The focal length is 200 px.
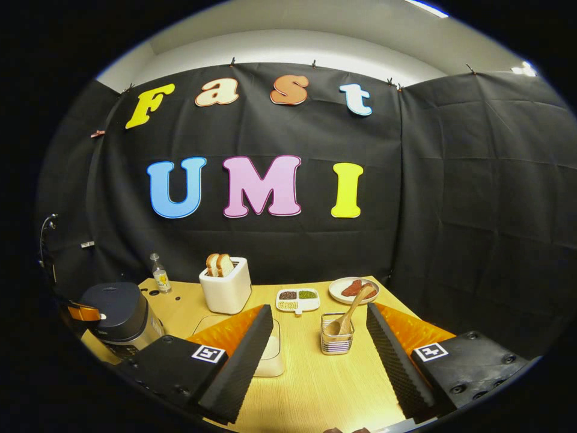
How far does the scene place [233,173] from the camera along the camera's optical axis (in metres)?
0.837

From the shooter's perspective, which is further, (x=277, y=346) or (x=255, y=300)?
(x=255, y=300)

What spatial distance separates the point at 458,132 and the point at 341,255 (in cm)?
110.3

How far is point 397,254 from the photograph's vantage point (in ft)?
3.382

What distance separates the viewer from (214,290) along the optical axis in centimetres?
54.6

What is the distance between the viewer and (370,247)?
3.338 feet

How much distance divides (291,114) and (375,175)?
610 mm

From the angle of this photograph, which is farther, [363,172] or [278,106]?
[363,172]

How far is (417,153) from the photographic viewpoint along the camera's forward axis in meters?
0.966

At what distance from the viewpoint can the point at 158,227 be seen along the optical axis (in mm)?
783

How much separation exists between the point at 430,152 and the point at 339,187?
653mm

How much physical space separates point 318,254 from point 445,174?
0.876m

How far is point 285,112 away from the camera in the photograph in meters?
0.871

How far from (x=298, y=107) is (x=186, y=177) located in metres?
0.695

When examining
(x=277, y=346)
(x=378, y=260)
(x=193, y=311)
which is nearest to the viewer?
(x=277, y=346)

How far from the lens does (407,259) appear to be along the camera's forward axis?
0.966 m

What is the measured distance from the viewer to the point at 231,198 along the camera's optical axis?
84.6cm

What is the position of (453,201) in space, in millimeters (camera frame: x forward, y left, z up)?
(737, -855, 97)

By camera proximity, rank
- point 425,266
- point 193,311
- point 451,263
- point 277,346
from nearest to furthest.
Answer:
point 277,346, point 193,311, point 451,263, point 425,266

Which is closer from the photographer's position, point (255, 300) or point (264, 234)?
point (255, 300)

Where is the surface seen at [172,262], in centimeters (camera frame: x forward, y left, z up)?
(81.0, 58.8, -24.8)

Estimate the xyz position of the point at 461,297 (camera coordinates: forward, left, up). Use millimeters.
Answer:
(592, -854, -478)

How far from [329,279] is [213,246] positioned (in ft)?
2.064
